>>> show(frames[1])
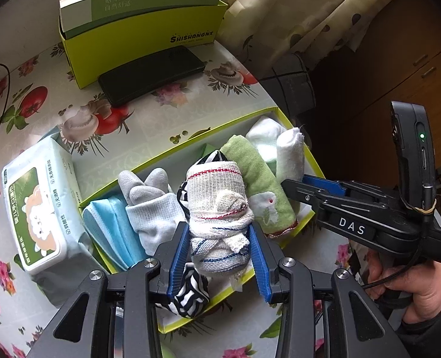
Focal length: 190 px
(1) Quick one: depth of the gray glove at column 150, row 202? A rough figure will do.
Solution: 147 millimetres
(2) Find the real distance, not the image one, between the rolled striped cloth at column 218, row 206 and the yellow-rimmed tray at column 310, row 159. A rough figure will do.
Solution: 198 millimetres
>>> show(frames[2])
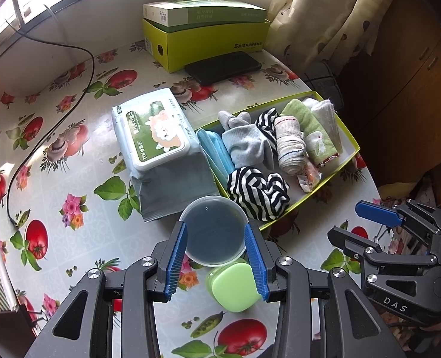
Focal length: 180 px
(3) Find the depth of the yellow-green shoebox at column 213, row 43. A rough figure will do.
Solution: 310 millimetres
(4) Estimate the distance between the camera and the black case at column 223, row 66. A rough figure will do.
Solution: 337 millimetres
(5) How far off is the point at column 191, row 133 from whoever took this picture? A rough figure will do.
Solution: 204 millimetres
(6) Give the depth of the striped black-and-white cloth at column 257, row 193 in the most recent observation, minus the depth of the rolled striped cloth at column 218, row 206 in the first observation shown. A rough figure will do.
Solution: 87 millimetres
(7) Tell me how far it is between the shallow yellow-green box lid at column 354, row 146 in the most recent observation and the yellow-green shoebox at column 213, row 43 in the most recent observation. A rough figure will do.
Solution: 358 millimetres
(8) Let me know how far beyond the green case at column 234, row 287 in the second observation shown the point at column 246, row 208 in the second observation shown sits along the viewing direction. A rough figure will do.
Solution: 63 millimetres
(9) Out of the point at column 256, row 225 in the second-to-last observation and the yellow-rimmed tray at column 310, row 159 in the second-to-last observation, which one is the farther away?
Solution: the yellow-rimmed tray at column 310, row 159 in the second-to-last observation
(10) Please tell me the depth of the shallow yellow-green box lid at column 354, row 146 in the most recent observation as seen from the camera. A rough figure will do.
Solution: 289 millimetres
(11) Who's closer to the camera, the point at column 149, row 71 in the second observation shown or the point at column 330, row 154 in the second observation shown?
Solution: the point at column 330, row 154 in the second observation shown
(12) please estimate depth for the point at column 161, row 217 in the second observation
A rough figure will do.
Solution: 200 millimetres
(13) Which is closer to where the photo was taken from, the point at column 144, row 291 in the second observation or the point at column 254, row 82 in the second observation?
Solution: the point at column 144, row 291 in the second observation
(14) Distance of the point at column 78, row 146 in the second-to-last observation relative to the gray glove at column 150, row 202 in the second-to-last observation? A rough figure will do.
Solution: 140 millimetres
